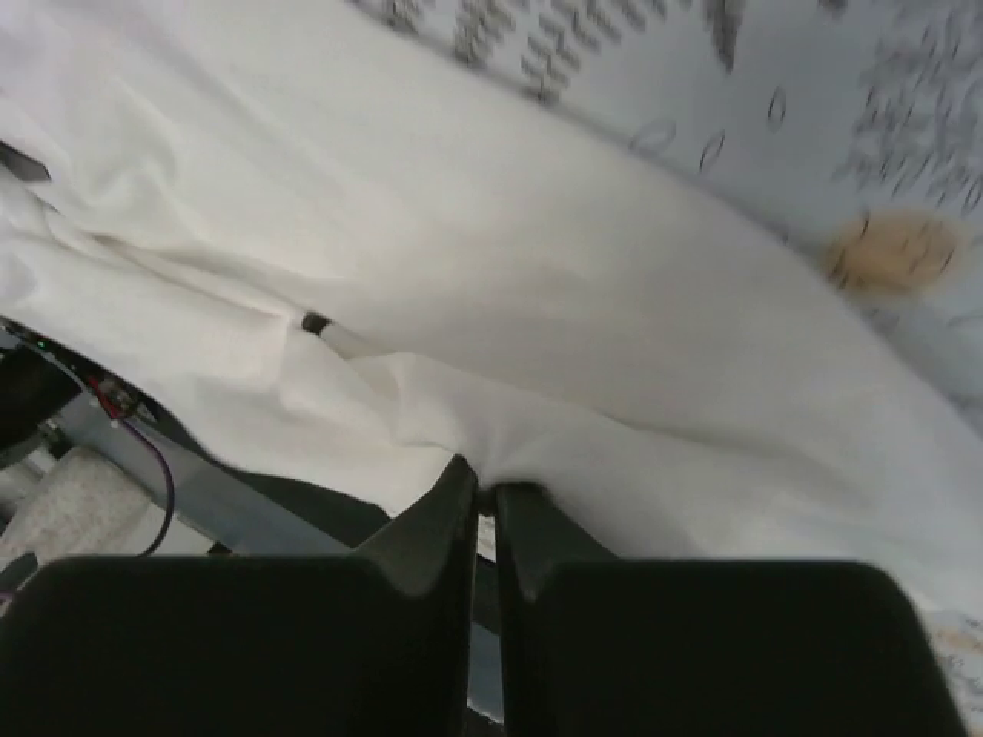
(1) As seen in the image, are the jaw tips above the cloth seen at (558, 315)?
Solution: no
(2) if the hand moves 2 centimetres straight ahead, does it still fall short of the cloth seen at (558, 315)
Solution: yes
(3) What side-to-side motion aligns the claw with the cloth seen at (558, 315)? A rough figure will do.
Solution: right by 2 centimetres
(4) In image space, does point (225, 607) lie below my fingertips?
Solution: yes
